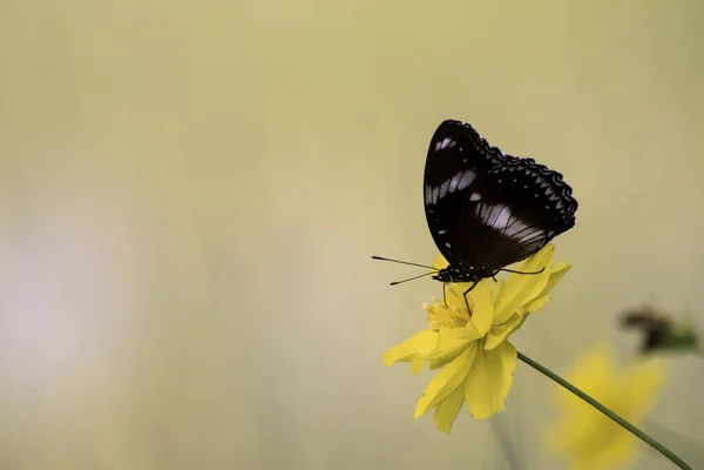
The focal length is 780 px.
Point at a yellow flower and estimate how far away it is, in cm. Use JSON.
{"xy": [476, 341], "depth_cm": 19.9}
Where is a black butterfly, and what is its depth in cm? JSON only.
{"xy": [489, 205], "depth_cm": 21.5}
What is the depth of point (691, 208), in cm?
31.4
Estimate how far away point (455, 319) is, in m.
0.216
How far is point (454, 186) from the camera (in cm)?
22.1
